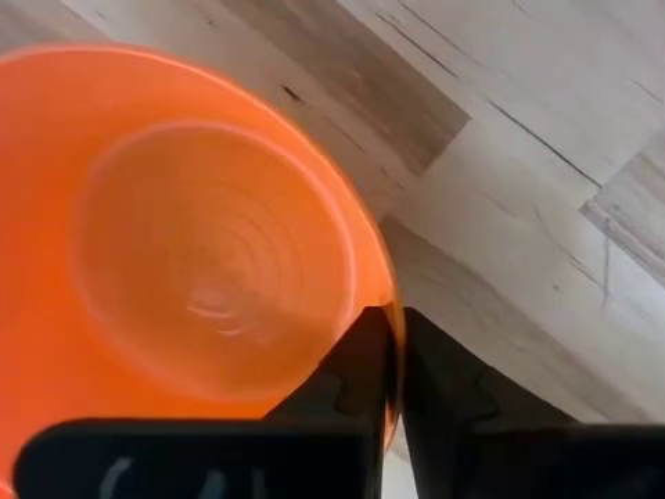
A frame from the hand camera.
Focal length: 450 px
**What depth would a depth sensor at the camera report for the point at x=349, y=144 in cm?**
12.2 centimetres

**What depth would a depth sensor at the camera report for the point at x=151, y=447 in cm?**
3.5 centimetres

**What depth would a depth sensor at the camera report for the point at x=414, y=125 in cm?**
11.8 centimetres

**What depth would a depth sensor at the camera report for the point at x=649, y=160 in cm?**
11.2 centimetres

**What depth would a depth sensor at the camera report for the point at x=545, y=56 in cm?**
10.8 centimetres

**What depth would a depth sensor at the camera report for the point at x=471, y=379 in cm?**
6.8 centimetres

